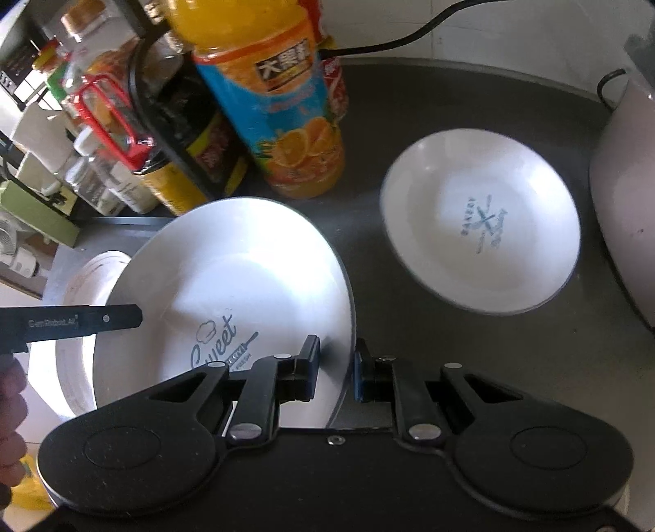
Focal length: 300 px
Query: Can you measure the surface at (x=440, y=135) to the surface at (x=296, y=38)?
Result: 6.5 inches.
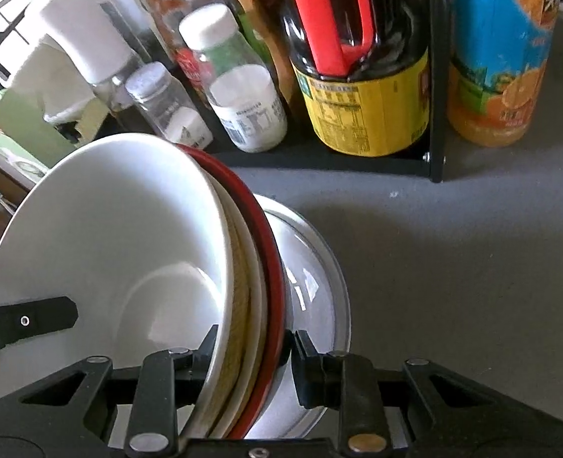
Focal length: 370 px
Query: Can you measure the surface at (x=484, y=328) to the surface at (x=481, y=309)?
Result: 0.6 inches.
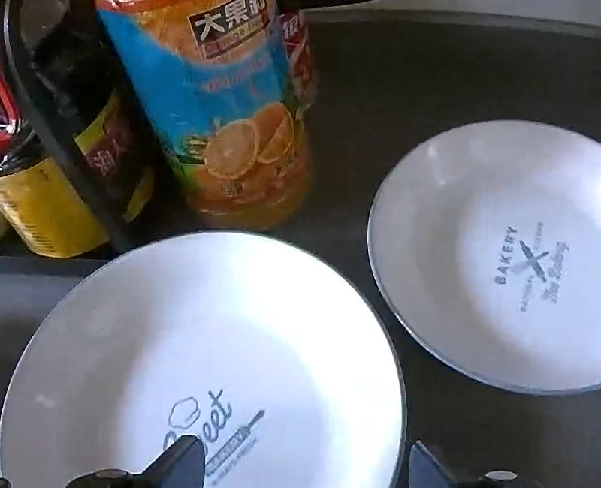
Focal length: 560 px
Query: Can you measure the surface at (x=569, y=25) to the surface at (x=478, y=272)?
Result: 8.7 inches.
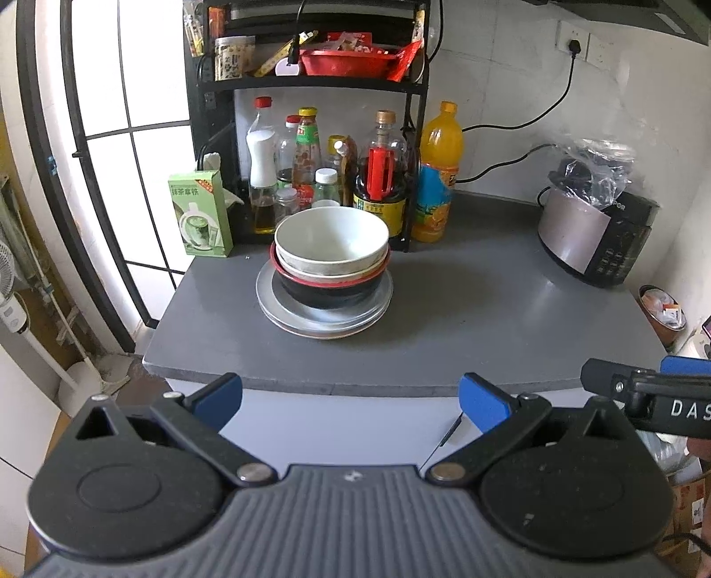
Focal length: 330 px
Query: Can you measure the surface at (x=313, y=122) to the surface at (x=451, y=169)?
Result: 10.7 inches.
